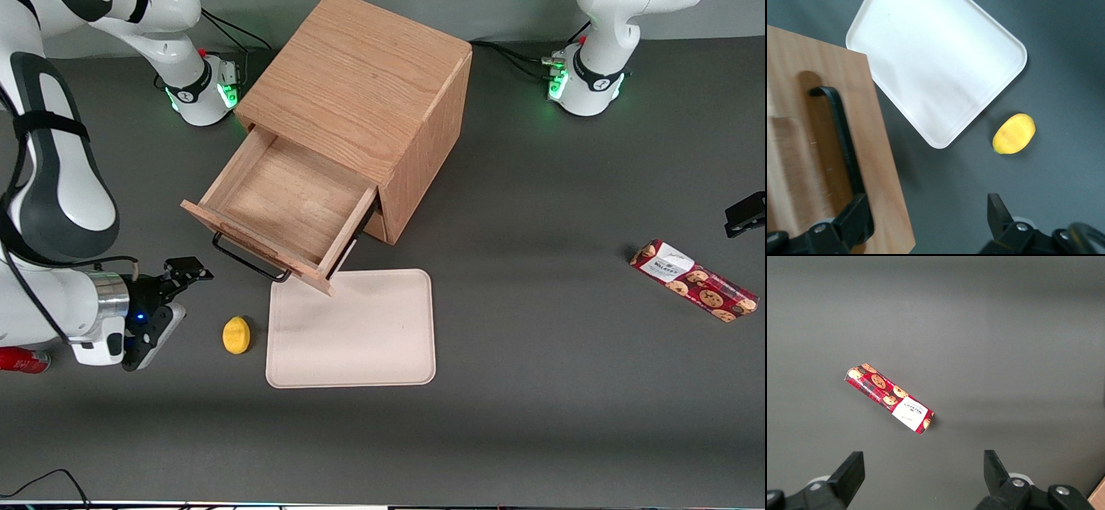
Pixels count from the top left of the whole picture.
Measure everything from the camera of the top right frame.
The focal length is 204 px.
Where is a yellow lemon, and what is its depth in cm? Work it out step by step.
Position in the image: (1013, 133)
Endpoints: (997, 152), (1031, 118)
Size in pixels = √((1031 − 997)² + (152 − 118)²) = 48 px
Physical size ≈ 8.6 cm
Distance = focal length × physical size / size in pixels = 204 × 8.6 / 48 = 36.5 cm
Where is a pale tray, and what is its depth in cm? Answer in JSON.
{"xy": [936, 63], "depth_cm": 43.4}
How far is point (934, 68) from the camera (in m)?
0.44
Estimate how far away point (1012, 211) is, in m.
0.41
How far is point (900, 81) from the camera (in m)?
0.47
